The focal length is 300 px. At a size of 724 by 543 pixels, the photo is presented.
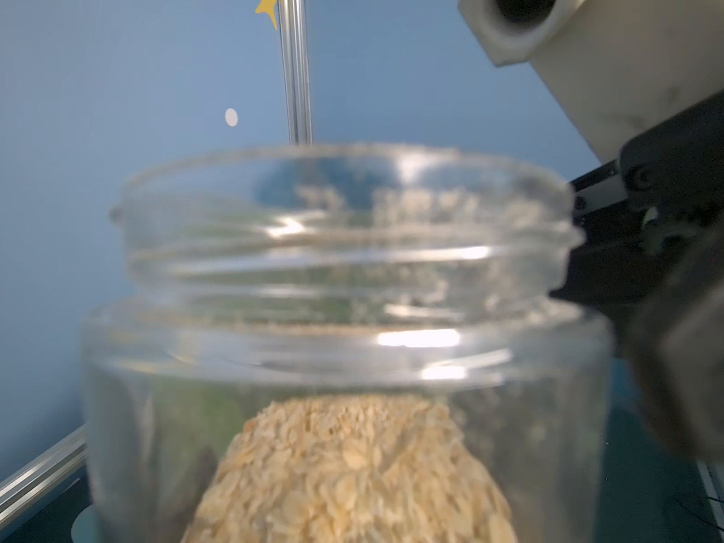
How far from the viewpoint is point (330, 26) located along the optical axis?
0.53 meters

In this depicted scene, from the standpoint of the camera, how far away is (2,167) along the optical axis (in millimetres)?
258

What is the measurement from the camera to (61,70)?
28.6cm

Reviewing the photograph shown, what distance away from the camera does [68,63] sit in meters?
0.29

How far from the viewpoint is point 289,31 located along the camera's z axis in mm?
524

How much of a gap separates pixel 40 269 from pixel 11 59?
0.18 m

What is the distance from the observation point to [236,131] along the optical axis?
0.48 meters

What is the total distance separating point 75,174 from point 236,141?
0.749 ft

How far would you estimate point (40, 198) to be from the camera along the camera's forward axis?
0.938ft

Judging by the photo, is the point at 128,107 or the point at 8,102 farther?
the point at 128,107

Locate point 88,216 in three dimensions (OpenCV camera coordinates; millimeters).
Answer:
(-319, -60, 325)

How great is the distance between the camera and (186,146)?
16.33 inches

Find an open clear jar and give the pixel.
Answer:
[348,290]

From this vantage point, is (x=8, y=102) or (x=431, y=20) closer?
(x=8, y=102)

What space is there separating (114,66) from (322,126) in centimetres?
34.0

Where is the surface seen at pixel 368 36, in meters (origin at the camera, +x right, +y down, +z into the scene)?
(0.006, -0.350, 0.516)

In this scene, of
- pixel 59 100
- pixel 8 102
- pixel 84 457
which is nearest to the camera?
pixel 8 102

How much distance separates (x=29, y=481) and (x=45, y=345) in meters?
0.14
